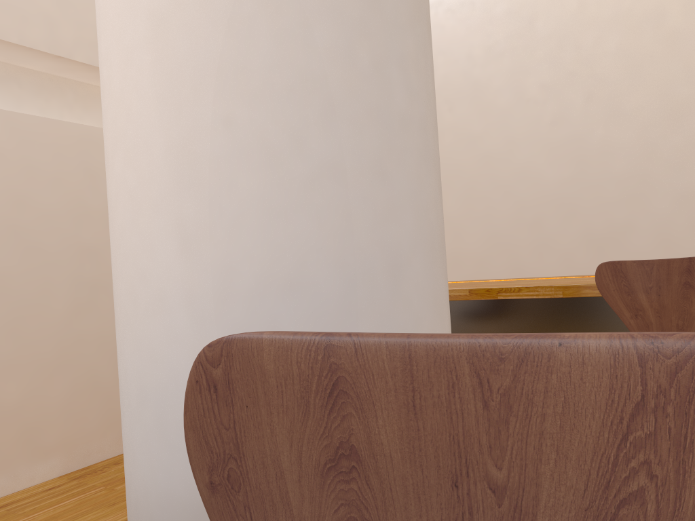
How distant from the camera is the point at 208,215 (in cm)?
60

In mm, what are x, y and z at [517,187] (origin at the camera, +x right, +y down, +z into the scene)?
(1366, -586, 4836)

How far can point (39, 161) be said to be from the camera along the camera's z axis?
2.30 metres

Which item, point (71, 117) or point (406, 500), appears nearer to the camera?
point (406, 500)

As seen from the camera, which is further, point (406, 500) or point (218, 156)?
point (218, 156)

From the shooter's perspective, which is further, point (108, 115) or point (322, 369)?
point (108, 115)

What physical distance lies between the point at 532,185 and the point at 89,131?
3408mm

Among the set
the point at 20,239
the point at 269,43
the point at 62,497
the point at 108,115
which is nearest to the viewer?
the point at 269,43

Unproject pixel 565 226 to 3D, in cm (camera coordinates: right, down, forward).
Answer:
(168, -26, 465)

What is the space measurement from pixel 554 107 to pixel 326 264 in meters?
4.54

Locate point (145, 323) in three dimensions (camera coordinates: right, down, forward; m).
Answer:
(-0.21, 0.07, 0.64)

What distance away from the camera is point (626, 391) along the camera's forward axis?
0.98 feet

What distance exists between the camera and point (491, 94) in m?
4.92

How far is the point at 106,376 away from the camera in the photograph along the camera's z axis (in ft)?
8.19

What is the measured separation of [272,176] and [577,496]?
40 centimetres

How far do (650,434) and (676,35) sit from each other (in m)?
4.79

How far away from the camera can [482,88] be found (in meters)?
4.96

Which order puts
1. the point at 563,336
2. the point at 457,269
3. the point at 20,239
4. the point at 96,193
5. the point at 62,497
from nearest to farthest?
the point at 563,336 < the point at 62,497 < the point at 20,239 < the point at 96,193 < the point at 457,269

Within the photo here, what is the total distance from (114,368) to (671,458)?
255 cm

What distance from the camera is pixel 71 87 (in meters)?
2.69

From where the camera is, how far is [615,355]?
0.30m

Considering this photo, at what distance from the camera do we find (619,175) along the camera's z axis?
444 cm

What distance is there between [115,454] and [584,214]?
3647 mm
